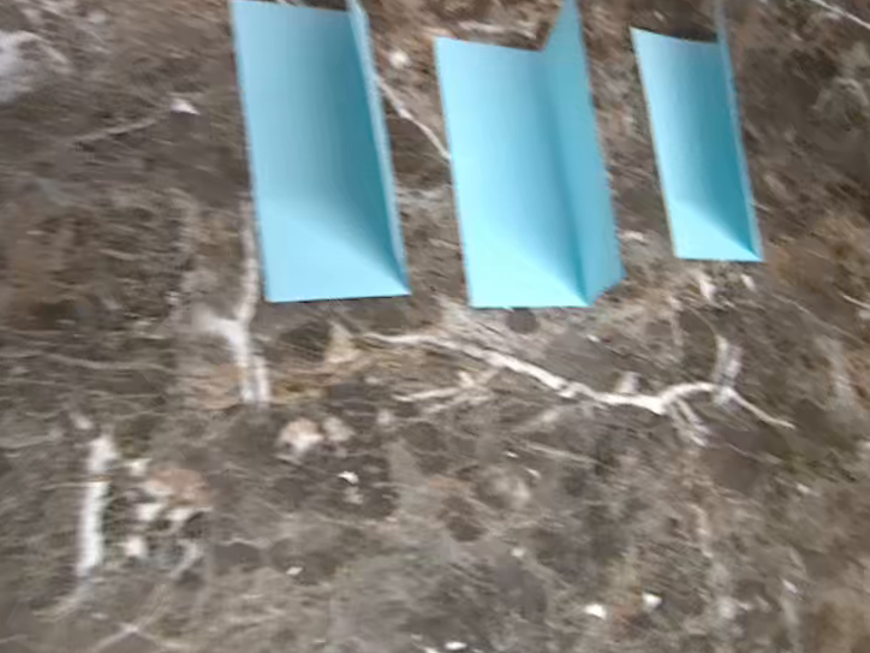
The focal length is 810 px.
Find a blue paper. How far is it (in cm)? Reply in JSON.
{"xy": [517, 98], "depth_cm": 37.9}
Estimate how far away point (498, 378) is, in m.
0.330
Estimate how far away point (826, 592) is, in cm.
37.5
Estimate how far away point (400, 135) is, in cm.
34.4
